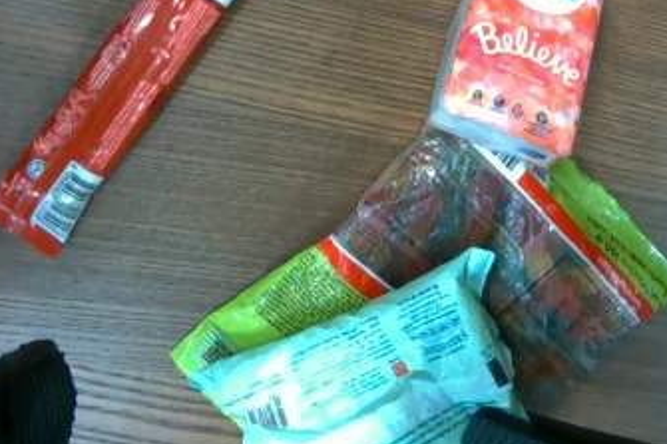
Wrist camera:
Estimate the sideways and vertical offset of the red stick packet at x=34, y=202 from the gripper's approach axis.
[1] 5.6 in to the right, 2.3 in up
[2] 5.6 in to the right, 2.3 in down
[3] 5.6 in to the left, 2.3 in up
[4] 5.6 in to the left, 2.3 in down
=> [4] 5.6 in to the left, 2.3 in down
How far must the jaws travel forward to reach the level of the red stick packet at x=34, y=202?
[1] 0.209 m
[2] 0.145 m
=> [2] 0.145 m
